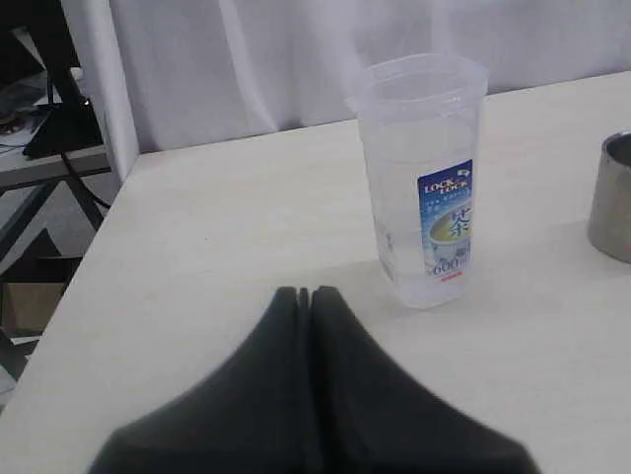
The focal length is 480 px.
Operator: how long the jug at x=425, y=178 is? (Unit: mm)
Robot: ~176 millimeters
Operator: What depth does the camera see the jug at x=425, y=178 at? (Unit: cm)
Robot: ~29.7 centimeters
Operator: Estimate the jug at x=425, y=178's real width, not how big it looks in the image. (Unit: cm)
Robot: ~6.8 centimeters
